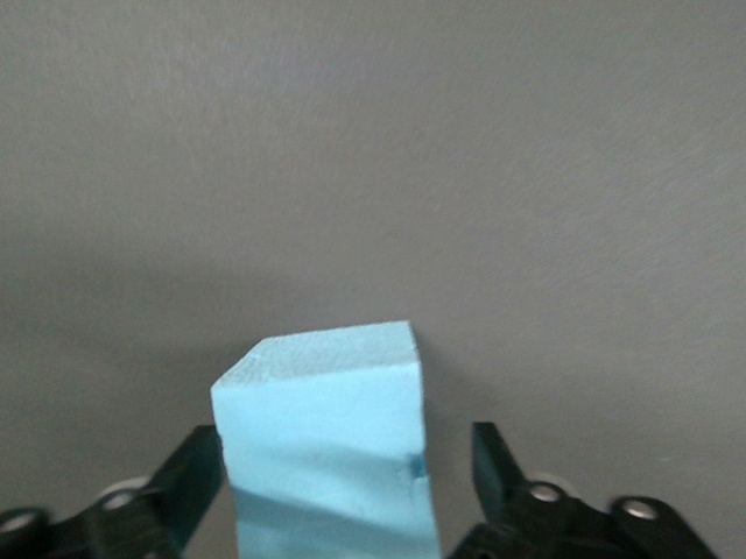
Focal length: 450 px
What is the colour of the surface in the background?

Grey

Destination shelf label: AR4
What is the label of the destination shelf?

AR4

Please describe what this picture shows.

A light blue block is positioned between the two black fingers of a gripper, against a plain grey surface.

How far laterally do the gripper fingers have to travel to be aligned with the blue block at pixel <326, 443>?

Relative to the jaws, the side-to-side position of the blue block at pixel <326, 443> is 0.4 cm to the left.

